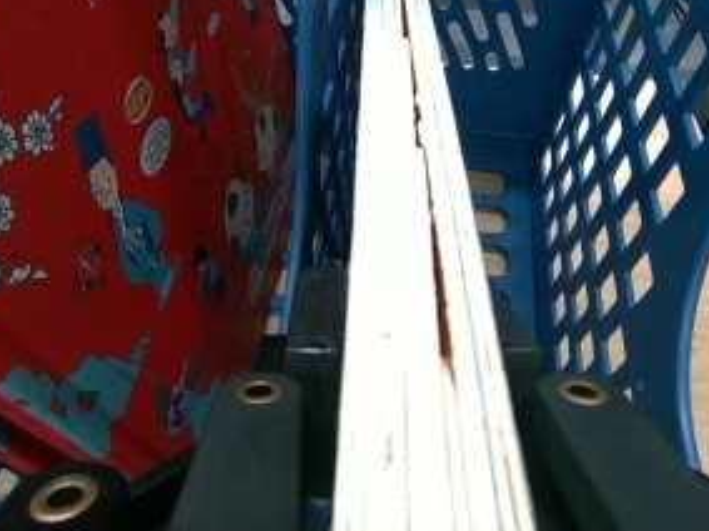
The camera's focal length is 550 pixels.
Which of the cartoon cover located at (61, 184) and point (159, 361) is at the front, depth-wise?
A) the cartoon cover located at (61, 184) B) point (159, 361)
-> A
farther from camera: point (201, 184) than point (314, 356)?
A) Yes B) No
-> A
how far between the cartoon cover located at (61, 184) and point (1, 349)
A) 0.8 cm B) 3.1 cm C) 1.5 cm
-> B
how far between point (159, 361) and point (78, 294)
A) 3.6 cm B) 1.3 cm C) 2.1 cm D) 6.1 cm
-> A
